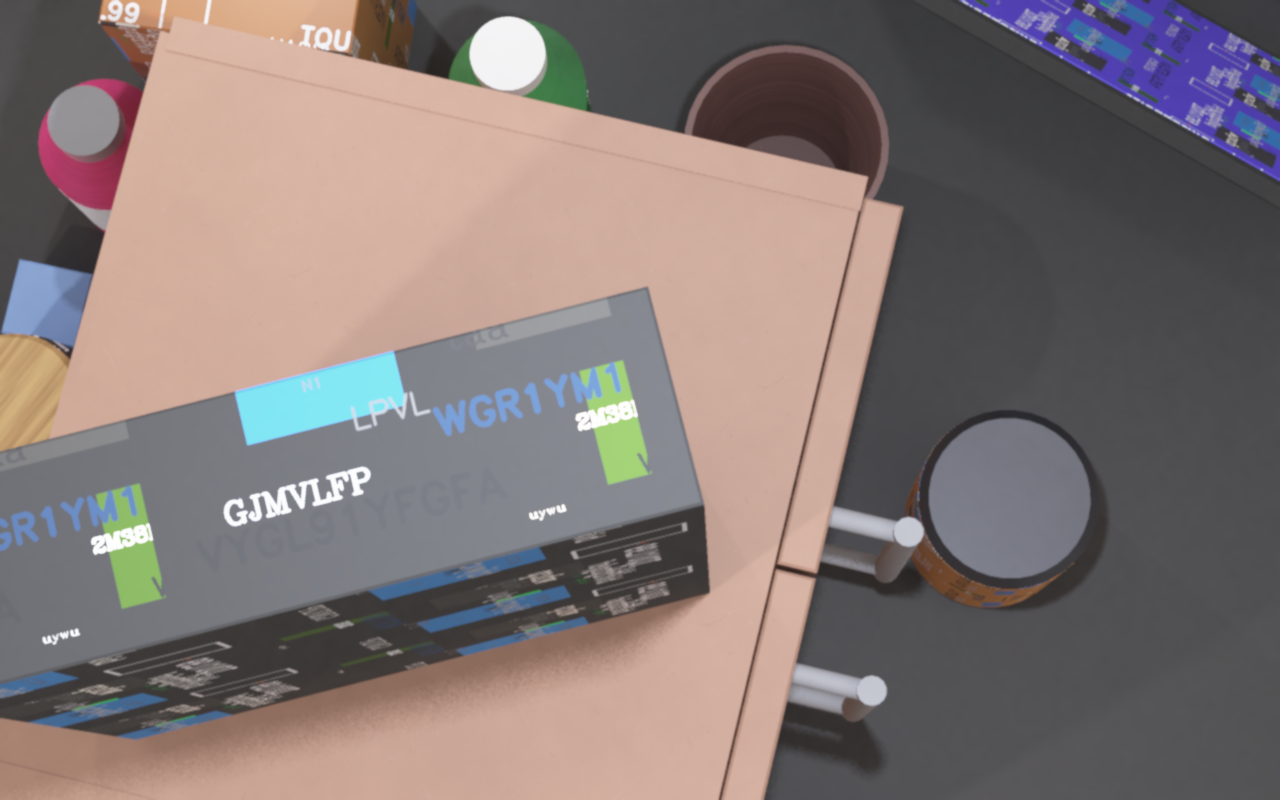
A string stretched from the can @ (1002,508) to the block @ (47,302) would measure 0.43 metres.
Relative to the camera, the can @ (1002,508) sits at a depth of 1.21 metres.
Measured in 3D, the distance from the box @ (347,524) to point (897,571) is 0.49 metres.
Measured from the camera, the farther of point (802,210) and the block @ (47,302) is the block @ (47,302).
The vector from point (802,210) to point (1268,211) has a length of 0.37 metres.
